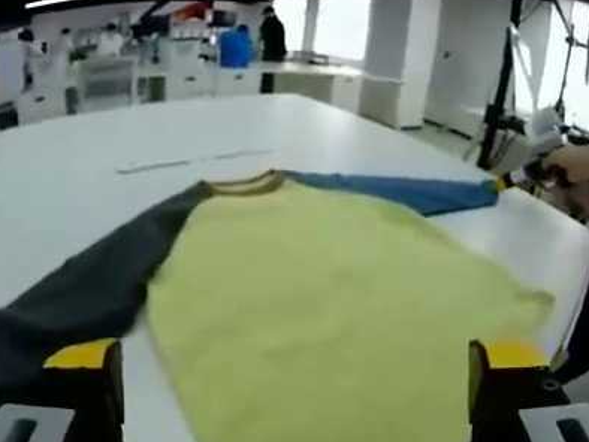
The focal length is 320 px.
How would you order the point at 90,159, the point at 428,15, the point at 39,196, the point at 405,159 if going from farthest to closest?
1. the point at 428,15
2. the point at 405,159
3. the point at 90,159
4. the point at 39,196

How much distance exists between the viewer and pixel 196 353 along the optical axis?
0.699 feet

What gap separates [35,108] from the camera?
1.560 m

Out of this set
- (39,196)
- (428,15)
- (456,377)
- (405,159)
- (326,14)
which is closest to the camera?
(456,377)

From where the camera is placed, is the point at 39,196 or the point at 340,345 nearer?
the point at 340,345

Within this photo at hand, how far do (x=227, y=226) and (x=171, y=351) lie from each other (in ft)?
0.570

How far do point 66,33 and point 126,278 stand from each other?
676.3 centimetres

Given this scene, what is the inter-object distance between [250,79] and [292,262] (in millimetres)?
2475

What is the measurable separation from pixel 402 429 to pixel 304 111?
92.4 cm

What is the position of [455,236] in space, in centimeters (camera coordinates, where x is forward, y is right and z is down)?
(39.4, 21.9, 2.2)

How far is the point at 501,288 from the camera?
29.8cm

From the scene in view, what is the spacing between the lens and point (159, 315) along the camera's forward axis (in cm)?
23.7

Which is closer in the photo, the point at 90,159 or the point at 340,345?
the point at 340,345

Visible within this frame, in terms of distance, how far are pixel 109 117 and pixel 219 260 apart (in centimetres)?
75.9

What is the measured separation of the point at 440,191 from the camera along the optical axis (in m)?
0.507

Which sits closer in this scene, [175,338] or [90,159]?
[175,338]

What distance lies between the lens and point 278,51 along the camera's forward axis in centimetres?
389.3

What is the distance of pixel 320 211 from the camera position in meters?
0.407

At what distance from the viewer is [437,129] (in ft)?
14.843

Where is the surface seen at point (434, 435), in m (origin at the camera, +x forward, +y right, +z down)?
(0.166, 0.096, 0.148)

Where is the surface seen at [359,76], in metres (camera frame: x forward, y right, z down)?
(3.047, 0.685, -1.512)

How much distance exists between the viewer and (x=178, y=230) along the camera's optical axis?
33.7 centimetres

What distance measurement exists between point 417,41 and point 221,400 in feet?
15.429
